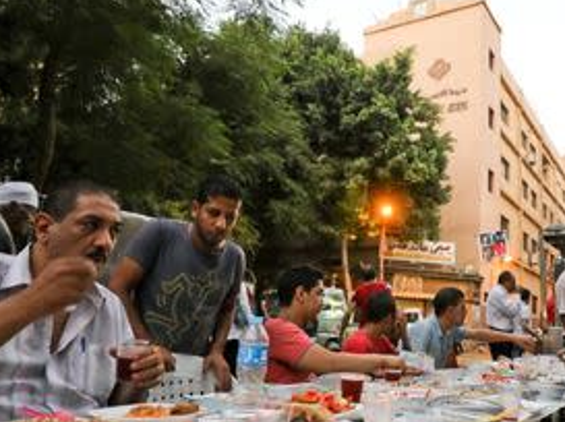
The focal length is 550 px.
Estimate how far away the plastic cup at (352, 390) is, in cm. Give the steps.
Opposite edges: (353, 374), (353, 403)
True size ≈ 15.2 cm
Size in pixels = 403 - 374 = 29 px
Depth = focal length × true size / size in pixels = 550 × 15.2 / 29 = 288.3 cm
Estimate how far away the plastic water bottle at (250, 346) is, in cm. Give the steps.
Opposite edges: (253, 315), (249, 385)
True size ≈ 36.5 cm
Size in pixels = √((253 - 249)² + (385 - 315)²) = 70 px
Depth = focal length × true size / size in pixels = 550 × 36.5 / 70 = 286.8 cm
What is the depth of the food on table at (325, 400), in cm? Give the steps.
Opposite edges: (294, 392), (352, 408)
True size ≈ 28.6 cm
Size in pixels = √((352 - 294)² + (408 - 392)²) = 60 px
Depth = focal length × true size / size in pixels = 550 × 28.6 / 60 = 262.2 cm
